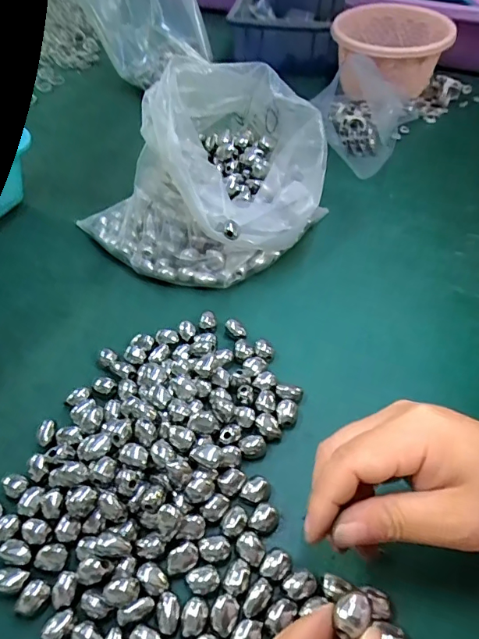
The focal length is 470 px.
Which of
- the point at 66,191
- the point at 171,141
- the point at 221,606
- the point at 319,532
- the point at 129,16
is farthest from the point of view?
the point at 129,16

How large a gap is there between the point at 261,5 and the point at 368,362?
75.3 centimetres

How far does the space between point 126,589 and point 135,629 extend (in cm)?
2.0

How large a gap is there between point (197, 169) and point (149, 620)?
1.049 feet

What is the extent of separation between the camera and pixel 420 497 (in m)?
0.21

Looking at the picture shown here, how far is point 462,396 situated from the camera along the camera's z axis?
34.6 centimetres

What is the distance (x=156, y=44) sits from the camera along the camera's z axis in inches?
26.15

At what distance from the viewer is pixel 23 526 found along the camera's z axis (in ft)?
0.92

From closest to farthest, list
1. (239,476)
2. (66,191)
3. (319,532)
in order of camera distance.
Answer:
1. (319,532)
2. (239,476)
3. (66,191)

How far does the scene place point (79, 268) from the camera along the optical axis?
433mm

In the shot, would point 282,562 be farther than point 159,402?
No

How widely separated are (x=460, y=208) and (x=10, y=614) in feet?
1.70

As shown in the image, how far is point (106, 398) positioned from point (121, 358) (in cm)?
3.4

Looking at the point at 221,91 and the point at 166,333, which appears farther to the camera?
the point at 221,91

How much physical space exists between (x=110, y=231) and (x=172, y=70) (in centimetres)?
15.6

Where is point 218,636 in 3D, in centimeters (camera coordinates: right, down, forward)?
(-1.1, 16.7, 24.6)

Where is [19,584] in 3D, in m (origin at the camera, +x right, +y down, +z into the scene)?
(-0.123, 0.149, 0.261)

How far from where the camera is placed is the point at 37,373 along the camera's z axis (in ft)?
1.18

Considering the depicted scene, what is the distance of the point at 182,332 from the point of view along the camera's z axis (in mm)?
382

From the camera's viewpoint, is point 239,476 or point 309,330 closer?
point 239,476

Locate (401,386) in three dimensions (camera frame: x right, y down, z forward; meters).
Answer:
(0.124, 0.051, 0.357)

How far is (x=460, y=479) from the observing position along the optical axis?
8.13 inches

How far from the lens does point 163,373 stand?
342mm
